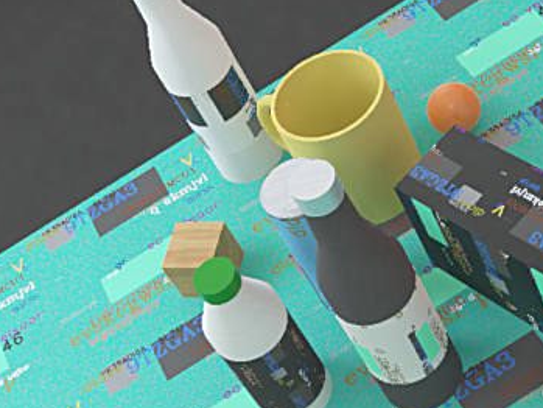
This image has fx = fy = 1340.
1. How far away does the bottle at pixel (262, 343) sit from the point where this was shot? (Unit: centimeters)
Approx. 90.6cm
2. How far away does point (134, 142) sit from the point where this was shot? (Unit: centimeters)
Approx. 230.2cm
3. How far away does the block at pixel (196, 249) sit from the point where this was shot? (Unit: centimeters)
Approx. 106.1cm
4. How far away does point (321, 122) sit from the point where this was shot? (Unit: centimeters)
Approx. 109.1cm
5. How far away does the ball at pixel (453, 108) sit from the point where this was shot? (Unit: centimeters)
Approx. 106.0cm
